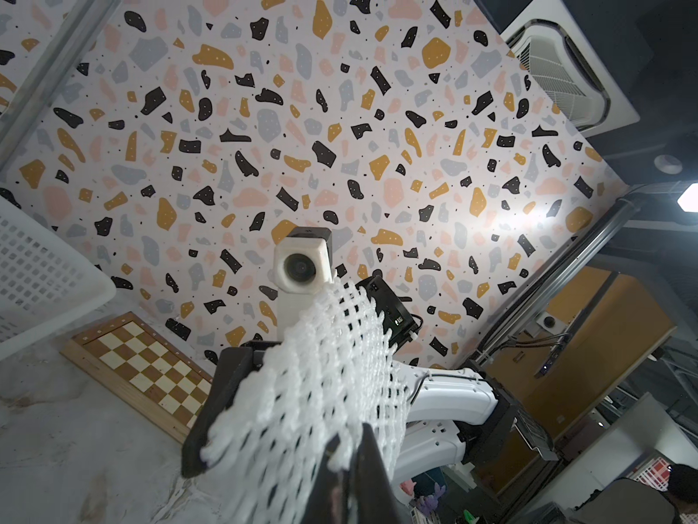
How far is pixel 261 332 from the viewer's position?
68.9 centimetres

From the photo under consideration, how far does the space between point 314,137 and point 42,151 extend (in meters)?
0.53

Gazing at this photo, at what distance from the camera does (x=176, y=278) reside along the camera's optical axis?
654mm

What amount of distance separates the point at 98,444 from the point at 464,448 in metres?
0.50

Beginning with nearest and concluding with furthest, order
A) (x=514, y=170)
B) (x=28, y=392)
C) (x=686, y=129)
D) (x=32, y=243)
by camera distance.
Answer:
(x=28, y=392) < (x=32, y=243) < (x=514, y=170) < (x=686, y=129)

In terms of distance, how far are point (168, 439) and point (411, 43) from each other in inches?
32.24

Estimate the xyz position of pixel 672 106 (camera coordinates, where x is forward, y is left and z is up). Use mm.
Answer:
(1692, -1893, 848)

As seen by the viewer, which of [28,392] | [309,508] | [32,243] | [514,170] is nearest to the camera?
[309,508]

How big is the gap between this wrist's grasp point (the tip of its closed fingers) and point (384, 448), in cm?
6.8

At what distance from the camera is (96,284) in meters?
0.43

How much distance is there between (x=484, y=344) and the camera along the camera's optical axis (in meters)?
0.68

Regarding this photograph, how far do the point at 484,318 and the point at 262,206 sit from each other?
581mm

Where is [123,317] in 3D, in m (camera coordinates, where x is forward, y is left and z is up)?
(0.505, 0.381, -0.088)

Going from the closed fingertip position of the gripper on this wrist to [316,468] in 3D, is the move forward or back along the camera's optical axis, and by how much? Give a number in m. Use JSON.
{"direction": "back", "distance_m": 0.020}

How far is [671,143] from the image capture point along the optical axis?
174.4 centimetres

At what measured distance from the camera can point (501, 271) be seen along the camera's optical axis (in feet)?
2.31

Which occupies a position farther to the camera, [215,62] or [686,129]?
[686,129]

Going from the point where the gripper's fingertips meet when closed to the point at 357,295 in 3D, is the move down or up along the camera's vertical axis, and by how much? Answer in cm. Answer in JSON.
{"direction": "up", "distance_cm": 3.8}

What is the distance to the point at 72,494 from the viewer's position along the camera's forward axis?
1.029 ft

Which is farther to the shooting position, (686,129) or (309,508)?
(686,129)

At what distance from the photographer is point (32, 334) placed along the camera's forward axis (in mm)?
304

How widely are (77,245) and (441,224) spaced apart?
2.580 ft

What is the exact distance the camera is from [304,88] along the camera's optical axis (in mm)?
630

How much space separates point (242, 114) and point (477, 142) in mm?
518

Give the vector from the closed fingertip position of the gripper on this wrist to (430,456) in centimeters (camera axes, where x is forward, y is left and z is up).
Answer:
(33.5, -12.1, -22.0)

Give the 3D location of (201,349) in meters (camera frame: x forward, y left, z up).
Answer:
(0.678, 0.338, -0.188)
